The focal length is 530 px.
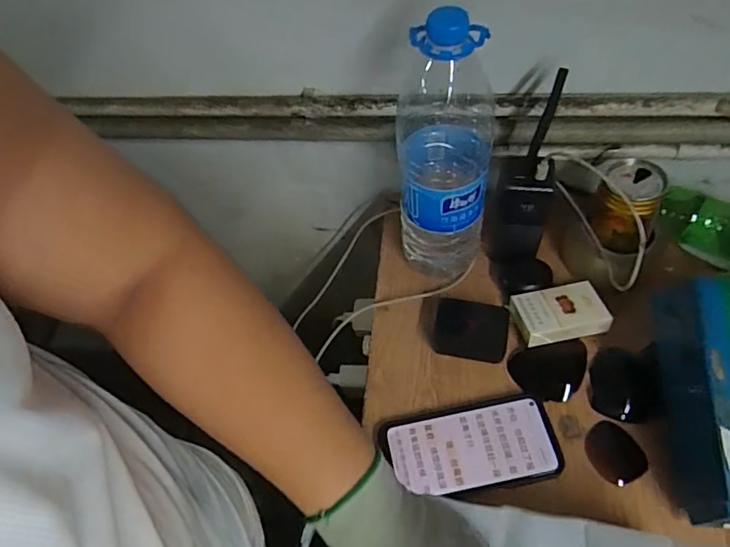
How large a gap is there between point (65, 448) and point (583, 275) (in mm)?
527

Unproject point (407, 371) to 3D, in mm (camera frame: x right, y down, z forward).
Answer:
(46, 106, 569)

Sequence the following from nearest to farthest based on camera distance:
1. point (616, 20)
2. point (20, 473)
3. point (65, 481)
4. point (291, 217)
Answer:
1. point (20, 473)
2. point (65, 481)
3. point (616, 20)
4. point (291, 217)

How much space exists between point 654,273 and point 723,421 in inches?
8.36

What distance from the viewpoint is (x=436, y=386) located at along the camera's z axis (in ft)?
1.841

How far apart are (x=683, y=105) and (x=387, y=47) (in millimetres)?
312

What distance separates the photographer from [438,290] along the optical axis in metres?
0.614

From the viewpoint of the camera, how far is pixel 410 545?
0.317 m

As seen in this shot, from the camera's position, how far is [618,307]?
591 mm

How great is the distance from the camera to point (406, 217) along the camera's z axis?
55.5cm

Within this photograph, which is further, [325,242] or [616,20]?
[325,242]

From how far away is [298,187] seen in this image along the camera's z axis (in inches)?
28.68

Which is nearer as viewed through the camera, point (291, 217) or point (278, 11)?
point (278, 11)

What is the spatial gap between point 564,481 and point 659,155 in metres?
0.378

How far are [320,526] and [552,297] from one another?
0.368 m

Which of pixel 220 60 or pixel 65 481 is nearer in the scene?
pixel 65 481

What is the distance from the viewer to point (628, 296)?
23.46 inches

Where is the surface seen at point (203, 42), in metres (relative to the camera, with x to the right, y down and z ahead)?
(-0.181, -0.259, 0.593)

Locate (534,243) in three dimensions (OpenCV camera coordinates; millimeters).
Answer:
(196, -35, 609)

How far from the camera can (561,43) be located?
1.722ft

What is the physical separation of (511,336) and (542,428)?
105mm

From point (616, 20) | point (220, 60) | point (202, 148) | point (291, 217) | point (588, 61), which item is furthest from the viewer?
point (291, 217)

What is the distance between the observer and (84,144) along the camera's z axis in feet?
0.864
